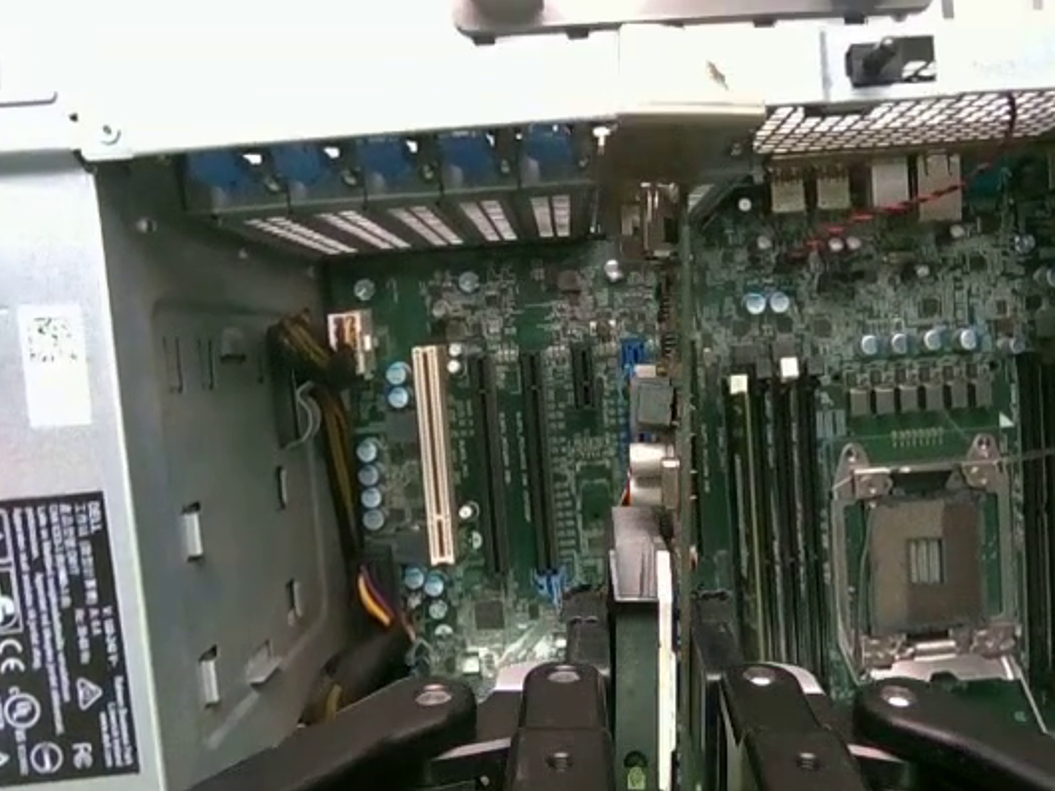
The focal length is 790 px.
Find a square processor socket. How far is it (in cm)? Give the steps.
Position in the image: (926, 541)
Edge pixels: (924, 500), (929, 633)
Apparent span = sqrt((929 - 924)**2 + (633 - 500)**2) = 133 px
Real span ~ 5.7 cm
Depth = focal length * real span / apparent span = 790 * 5.7 / 133 = 33.9 cm
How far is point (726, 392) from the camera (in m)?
0.319
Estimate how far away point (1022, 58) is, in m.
0.170
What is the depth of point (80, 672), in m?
0.173
